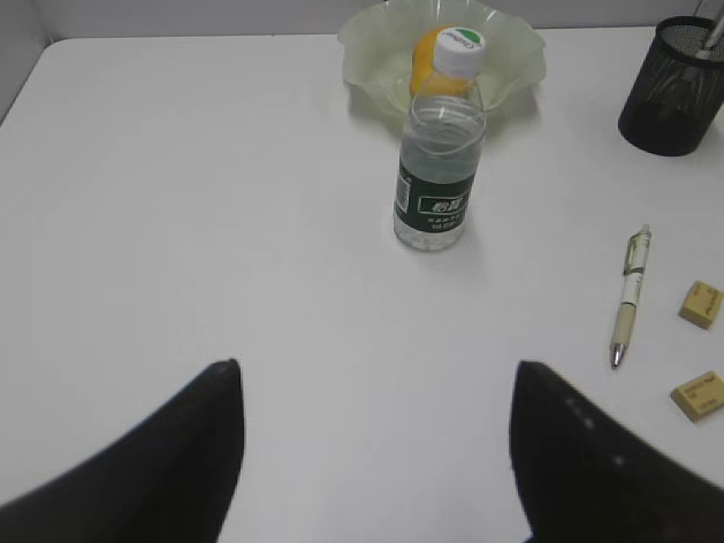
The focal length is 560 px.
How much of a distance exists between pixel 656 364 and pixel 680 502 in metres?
0.36

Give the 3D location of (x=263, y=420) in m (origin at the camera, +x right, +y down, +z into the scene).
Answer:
(-0.062, 0.093, 0.360)

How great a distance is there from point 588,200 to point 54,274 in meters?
0.44

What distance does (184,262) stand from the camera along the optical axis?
441 millimetres

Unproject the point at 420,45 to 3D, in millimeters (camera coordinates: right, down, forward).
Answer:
(60, -233, 575)

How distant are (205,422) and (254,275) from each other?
34.3cm

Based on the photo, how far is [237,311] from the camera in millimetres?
413

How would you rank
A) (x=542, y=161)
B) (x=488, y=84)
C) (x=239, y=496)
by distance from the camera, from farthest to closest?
(x=488, y=84)
(x=542, y=161)
(x=239, y=496)

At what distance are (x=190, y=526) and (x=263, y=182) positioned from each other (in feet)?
1.42

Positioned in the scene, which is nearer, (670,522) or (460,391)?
(670,522)

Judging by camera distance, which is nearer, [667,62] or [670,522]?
[670,522]

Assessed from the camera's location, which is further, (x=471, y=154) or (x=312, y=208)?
(x=312, y=208)

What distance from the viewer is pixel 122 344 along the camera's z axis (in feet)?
1.29

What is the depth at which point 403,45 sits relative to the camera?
0.63 m

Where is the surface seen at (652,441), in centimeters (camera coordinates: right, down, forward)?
(17.9, 10.5, 35.7)

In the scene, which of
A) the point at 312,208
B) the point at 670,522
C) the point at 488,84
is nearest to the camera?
the point at 670,522

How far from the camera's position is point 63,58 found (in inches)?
24.64

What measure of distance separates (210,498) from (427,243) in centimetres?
36.0

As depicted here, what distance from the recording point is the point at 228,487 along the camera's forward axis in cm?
11.2

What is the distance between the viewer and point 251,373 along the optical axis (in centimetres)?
38.1

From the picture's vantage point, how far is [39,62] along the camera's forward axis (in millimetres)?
621

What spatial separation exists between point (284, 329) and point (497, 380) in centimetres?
15.0

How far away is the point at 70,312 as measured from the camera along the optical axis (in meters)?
0.41
